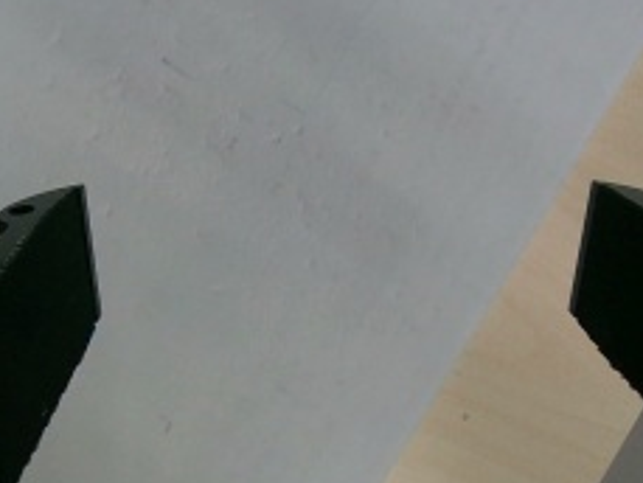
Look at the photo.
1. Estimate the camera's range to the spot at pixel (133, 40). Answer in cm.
25.3 centimeters
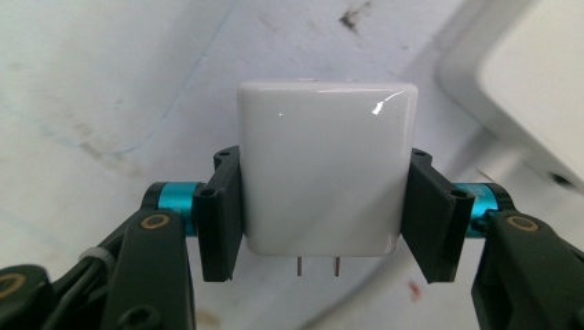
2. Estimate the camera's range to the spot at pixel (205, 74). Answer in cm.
12.5 centimeters
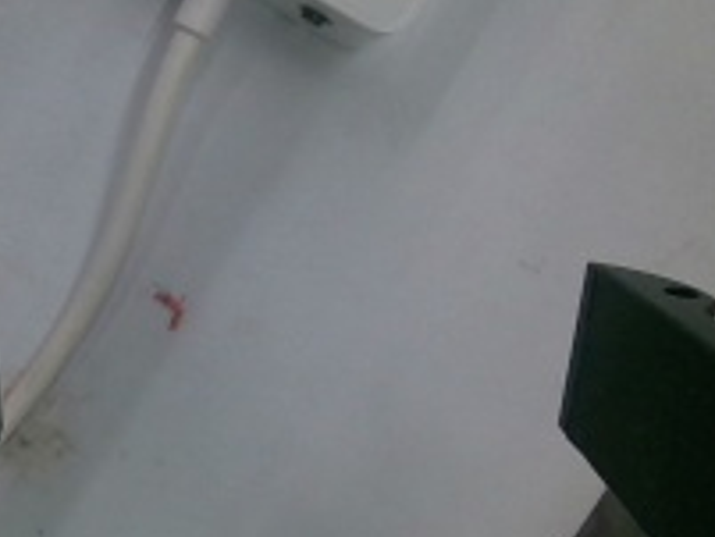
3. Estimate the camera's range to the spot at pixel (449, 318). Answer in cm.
22.6 centimeters
